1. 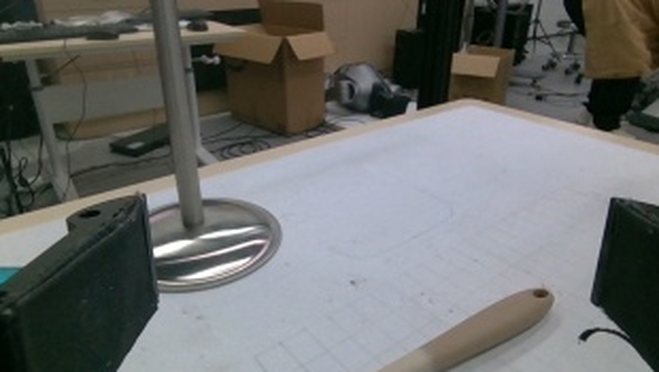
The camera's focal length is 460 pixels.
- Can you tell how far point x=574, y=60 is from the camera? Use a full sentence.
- Relative to the camera, point x=574, y=60 sits at a depth of 13.5 ft.
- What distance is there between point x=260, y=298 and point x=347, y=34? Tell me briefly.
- Straight-line distance, point x=260, y=298 to point x=347, y=34: 9.7 ft.
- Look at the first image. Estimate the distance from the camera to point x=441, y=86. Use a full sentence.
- Point x=441, y=86 sits 5.5 ft from the camera.
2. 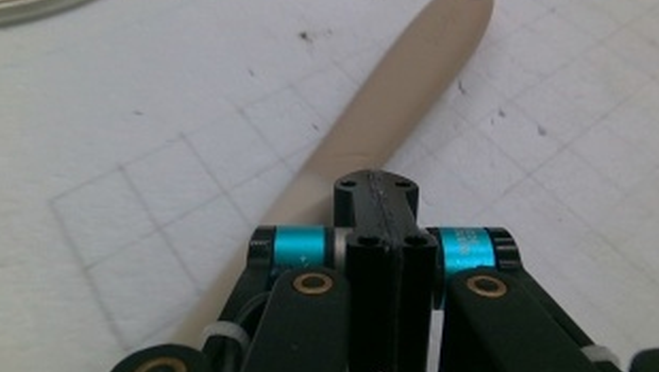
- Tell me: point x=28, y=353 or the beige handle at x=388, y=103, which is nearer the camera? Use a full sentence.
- Of point x=28, y=353 and the beige handle at x=388, y=103, nearest the camera position is point x=28, y=353.
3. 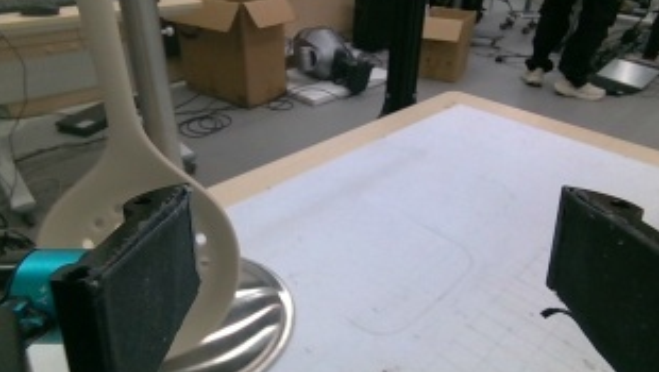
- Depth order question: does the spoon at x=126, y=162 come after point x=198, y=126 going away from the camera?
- no
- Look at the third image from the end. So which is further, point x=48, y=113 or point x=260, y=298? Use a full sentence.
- Looking at point x=48, y=113 and point x=260, y=298, the one further back is point x=48, y=113.
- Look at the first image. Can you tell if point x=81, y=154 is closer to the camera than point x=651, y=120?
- yes
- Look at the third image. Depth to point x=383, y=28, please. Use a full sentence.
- The distance from the camera to point x=383, y=28 comes out to 10.3 ft.
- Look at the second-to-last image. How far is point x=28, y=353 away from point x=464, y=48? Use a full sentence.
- The real-world distance between point x=28, y=353 and point x=464, y=48 is approximately 0.5 ft.
